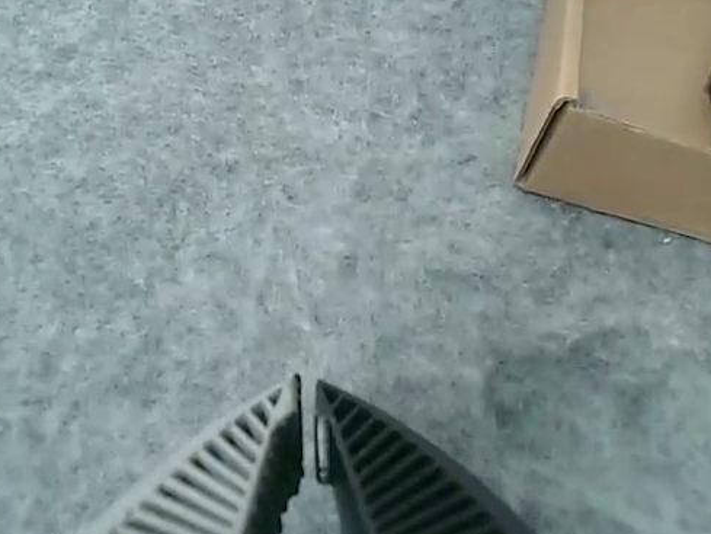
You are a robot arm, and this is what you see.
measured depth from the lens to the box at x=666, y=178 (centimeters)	20
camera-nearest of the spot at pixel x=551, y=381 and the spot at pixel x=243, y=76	spot at pixel x=551, y=381
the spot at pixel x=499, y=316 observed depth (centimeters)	20
